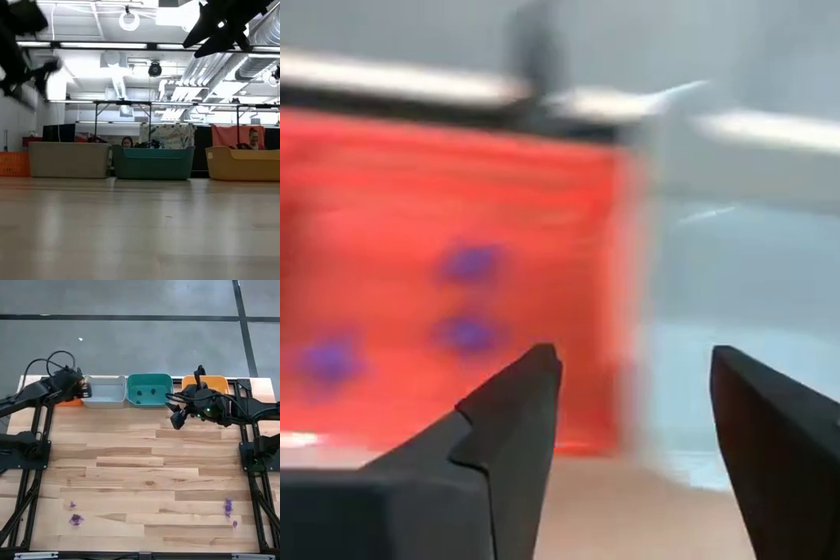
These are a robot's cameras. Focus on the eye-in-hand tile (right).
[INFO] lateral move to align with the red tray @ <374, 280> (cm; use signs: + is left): 10.5
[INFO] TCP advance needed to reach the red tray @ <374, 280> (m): 0.106
